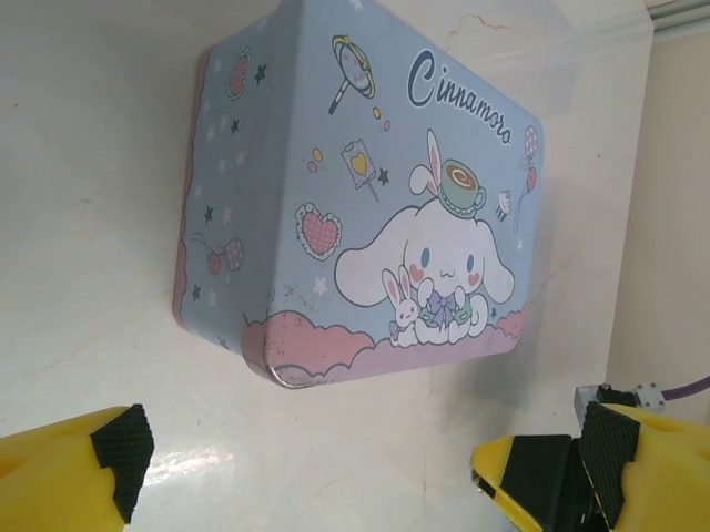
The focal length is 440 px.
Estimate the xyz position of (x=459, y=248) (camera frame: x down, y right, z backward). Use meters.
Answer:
(-0.007, 0.046, -0.193)

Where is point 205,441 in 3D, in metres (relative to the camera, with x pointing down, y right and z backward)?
(0.080, -0.068, -0.198)

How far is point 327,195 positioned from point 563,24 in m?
0.412

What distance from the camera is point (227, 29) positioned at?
18.7 centimetres

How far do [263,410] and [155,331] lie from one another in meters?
0.070

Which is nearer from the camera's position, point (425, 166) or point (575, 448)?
point (425, 166)

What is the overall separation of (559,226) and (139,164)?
1.368ft

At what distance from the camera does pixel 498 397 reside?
39.6 centimetres

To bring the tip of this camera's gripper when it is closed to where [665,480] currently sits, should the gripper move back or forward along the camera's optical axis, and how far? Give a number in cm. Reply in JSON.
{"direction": "back", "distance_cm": 2.4}

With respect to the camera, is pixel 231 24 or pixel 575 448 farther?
pixel 575 448

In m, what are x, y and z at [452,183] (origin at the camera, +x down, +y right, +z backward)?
(-0.034, 0.040, -0.183)

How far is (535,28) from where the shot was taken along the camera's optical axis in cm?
38.1

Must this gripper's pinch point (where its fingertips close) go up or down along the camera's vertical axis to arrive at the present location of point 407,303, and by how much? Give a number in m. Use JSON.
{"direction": "up", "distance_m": 0.020}

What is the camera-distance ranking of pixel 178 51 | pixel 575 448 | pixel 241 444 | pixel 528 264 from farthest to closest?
pixel 575 448 → pixel 528 264 → pixel 241 444 → pixel 178 51

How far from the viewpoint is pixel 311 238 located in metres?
0.134

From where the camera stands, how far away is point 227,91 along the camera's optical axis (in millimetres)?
157

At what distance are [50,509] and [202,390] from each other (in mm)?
131

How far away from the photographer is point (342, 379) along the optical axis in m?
0.150

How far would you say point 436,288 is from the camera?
7.21 inches

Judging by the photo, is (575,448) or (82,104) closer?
(82,104)

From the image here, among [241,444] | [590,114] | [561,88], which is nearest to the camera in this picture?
[241,444]

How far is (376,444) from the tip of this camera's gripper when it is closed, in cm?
20.6

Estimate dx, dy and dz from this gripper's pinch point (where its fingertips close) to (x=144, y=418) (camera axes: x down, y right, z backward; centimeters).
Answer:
(-0.2, -4.7, 0.0)

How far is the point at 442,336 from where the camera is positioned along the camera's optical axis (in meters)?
0.190

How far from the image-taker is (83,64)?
15.1 cm

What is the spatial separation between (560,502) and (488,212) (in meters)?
0.197

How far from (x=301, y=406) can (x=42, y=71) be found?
0.184m
